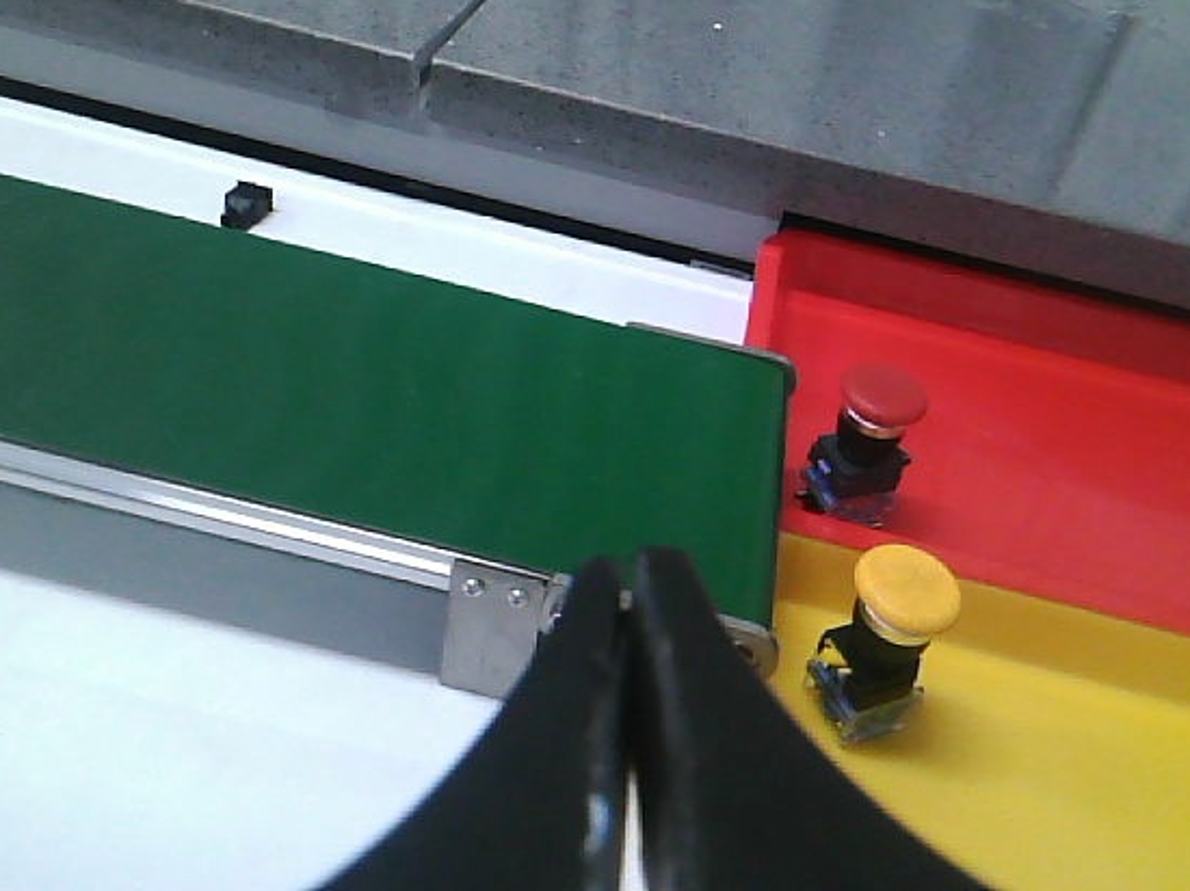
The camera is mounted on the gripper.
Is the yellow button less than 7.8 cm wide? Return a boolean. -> True
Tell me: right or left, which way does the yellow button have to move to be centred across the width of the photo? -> Left.
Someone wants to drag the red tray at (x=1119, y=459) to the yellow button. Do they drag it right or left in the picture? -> Left.
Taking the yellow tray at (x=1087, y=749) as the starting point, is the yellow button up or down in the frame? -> Up.
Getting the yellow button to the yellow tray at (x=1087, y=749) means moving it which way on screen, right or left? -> Right.
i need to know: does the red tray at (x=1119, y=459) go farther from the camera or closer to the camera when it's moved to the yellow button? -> Closer.
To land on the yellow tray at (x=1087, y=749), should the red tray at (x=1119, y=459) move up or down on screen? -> Down.
